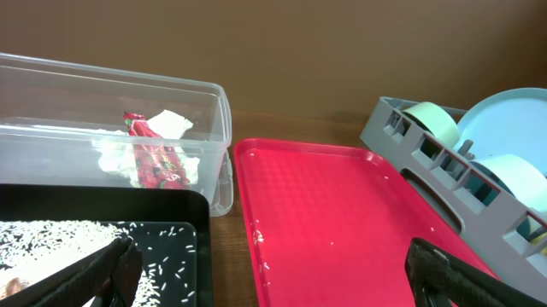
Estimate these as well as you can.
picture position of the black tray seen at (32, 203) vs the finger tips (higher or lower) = higher
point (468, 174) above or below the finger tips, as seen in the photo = above
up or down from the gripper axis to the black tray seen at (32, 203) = down
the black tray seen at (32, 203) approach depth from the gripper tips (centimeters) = 15.0
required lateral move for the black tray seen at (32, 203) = left
